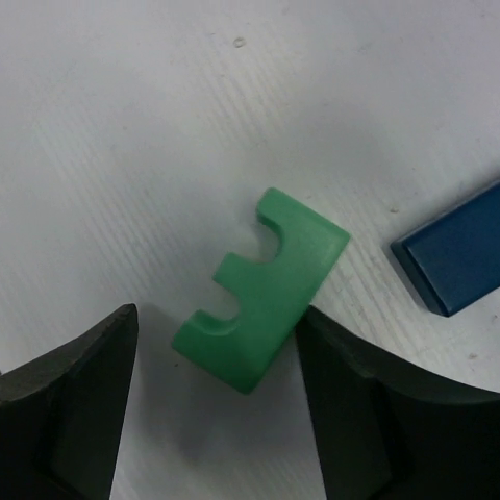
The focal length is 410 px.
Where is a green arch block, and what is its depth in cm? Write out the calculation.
Location: (261, 285)
Edges: (209, 372), (311, 209)
Size in pixels = sqrt((311 - 209)^2 + (372 - 209)^2) = 192 px
Real size ≈ 6.4 cm
Depth = focal length * real size / size in pixels = 410 * 6.4 / 192 = 13.7 cm
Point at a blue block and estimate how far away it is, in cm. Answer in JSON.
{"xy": [477, 234], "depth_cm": 13.5}
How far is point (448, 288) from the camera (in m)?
0.14
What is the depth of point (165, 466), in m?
0.15
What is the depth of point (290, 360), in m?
0.15
